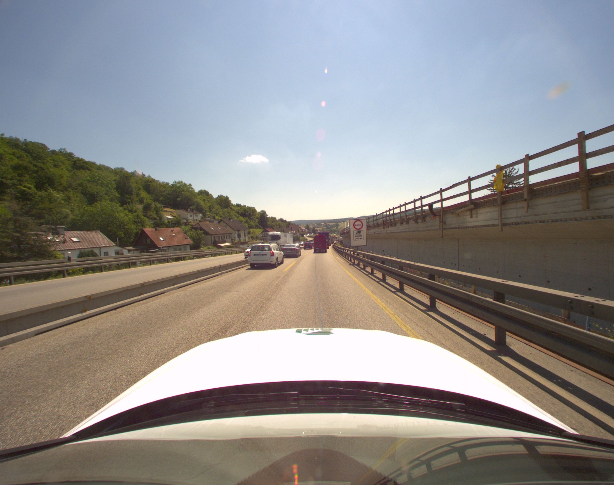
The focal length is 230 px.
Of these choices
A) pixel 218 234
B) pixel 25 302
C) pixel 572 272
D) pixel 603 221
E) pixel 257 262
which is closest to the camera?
pixel 603 221

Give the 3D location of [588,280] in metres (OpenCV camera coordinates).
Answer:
(8.55, 1.20, 7.09)

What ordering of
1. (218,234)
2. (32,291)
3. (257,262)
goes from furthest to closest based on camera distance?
(218,234) → (257,262) → (32,291)

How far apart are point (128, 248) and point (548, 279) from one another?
6923 cm

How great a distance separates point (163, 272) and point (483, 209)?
647 inches

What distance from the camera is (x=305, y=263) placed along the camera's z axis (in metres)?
17.7

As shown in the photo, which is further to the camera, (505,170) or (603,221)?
(505,170)

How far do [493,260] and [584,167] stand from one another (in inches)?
224

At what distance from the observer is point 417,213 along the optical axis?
1595 centimetres

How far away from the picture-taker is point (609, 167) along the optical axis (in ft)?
18.2

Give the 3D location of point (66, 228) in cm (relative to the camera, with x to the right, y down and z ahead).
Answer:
(-5212, -256, 4892)

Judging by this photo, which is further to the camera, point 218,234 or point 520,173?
point 218,234

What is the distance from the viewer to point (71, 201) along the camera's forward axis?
57.7 metres

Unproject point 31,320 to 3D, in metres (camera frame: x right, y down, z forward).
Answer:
(-4.85, 1.35, 3.98)

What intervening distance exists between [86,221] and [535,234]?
71797 mm

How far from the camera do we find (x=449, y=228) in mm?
12400

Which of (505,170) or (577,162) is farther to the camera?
(505,170)

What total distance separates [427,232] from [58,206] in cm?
7501

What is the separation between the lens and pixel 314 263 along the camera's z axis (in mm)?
17152

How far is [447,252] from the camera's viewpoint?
14.5 m

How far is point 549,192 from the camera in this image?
7.13 meters

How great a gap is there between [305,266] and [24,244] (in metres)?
35.9

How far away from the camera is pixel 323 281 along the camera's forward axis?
30.0 feet
